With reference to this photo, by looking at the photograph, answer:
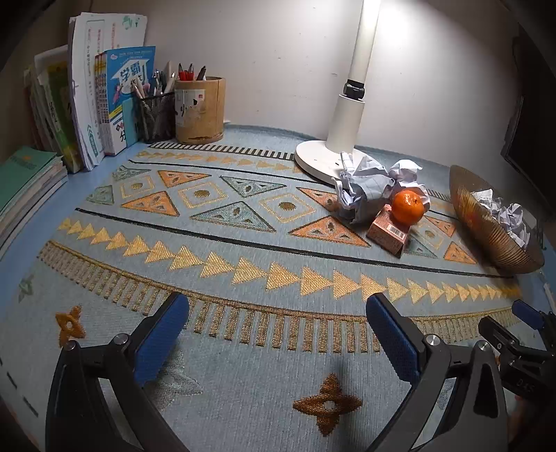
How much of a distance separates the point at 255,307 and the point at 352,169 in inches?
8.08

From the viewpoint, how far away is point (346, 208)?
214 mm

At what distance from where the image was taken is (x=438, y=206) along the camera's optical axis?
30.2 centimetres

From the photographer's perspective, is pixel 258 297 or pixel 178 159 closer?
pixel 258 297

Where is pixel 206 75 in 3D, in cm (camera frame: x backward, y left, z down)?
(-33.0, 14.1, -31.8)

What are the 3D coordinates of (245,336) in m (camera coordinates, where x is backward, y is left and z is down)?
(-0.129, 0.020, 0.069)

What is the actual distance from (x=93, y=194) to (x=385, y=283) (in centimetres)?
37.4

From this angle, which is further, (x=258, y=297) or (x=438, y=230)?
(x=438, y=230)

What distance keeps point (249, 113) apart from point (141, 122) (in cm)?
22.7

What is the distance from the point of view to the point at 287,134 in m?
0.404

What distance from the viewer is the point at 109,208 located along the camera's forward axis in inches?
7.91

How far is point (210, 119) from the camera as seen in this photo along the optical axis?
1.059ft

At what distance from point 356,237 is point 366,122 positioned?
0.288 m

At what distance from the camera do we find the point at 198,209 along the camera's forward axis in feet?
0.714

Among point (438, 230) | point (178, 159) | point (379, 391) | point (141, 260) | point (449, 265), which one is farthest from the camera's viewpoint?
point (178, 159)

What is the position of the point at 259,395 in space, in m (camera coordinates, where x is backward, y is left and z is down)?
(-0.101, 0.010, 0.098)

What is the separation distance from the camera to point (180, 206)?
0.714ft

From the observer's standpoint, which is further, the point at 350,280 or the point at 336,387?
the point at 350,280

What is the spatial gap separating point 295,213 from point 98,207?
9.77 inches

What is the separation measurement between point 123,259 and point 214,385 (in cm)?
13.3

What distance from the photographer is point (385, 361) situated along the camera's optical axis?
4.75 inches

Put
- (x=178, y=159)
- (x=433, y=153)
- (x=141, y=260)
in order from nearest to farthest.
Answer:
(x=141, y=260), (x=178, y=159), (x=433, y=153)

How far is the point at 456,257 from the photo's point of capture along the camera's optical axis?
0.691ft
